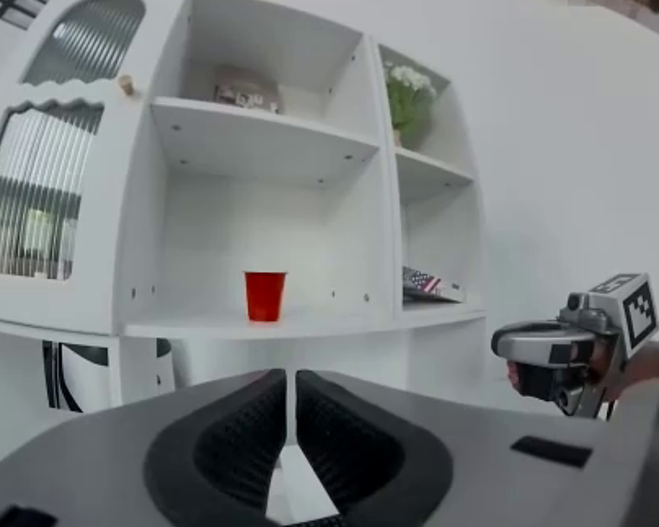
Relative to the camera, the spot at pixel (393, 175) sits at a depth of 17.0 inches.
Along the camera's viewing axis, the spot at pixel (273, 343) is 39.5 inches out.
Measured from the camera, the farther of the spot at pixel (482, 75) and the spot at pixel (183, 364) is the spot at pixel (183, 364).
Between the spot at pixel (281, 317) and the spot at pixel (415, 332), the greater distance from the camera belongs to the spot at pixel (415, 332).
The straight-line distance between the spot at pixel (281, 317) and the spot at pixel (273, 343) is 26.0 inches.
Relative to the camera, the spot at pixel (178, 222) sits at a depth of 18.6 inches.
